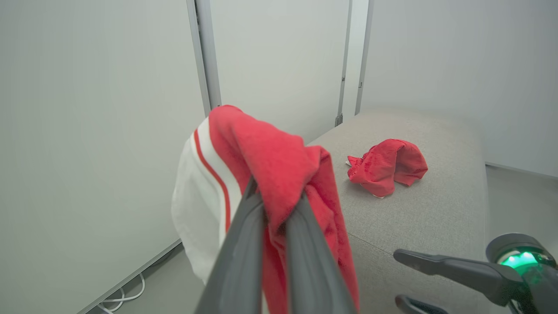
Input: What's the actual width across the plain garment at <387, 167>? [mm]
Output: roughly 105 millimeters
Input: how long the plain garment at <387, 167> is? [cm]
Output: 17.1 centimeters or so.
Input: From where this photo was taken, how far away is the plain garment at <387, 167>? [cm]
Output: Depth: 47.4 centimeters.
